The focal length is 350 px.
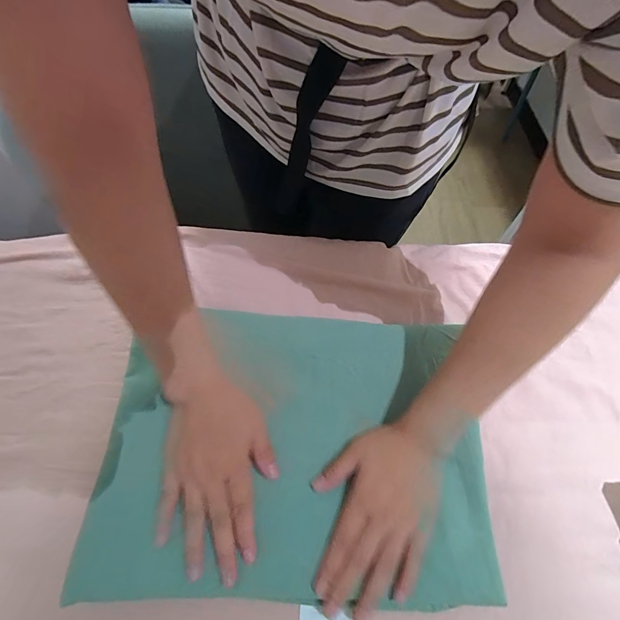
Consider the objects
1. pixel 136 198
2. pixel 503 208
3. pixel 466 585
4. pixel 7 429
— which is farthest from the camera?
pixel 503 208

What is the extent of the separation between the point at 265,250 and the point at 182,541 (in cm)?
33.3

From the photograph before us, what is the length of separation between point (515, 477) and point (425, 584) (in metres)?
0.15

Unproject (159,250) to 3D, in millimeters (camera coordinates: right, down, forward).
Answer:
(-116, -46, 275)

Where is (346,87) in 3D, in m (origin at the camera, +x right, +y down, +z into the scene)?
(0.034, -0.205, 0.321)

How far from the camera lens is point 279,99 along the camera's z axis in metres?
0.36

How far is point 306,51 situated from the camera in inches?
12.44

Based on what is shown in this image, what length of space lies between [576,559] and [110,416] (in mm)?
509

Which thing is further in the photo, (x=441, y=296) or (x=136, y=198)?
(x=441, y=296)

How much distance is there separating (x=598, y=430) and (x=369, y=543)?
11.87 inches

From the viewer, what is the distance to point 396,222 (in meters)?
0.50

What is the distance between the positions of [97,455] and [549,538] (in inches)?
18.96

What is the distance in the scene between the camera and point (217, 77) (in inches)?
17.10

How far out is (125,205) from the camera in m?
0.25

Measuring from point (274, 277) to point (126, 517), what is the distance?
0.965 ft

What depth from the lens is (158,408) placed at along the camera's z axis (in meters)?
0.37

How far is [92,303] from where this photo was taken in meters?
0.46

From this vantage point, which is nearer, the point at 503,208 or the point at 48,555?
the point at 48,555

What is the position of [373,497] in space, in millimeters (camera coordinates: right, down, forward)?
(60, 174, 325)

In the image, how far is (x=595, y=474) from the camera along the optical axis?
1.226 ft

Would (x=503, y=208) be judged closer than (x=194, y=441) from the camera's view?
No

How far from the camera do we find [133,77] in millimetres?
225

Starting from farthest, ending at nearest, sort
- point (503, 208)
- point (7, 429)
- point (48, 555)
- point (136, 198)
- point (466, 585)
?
1. point (503, 208)
2. point (7, 429)
3. point (48, 555)
4. point (466, 585)
5. point (136, 198)
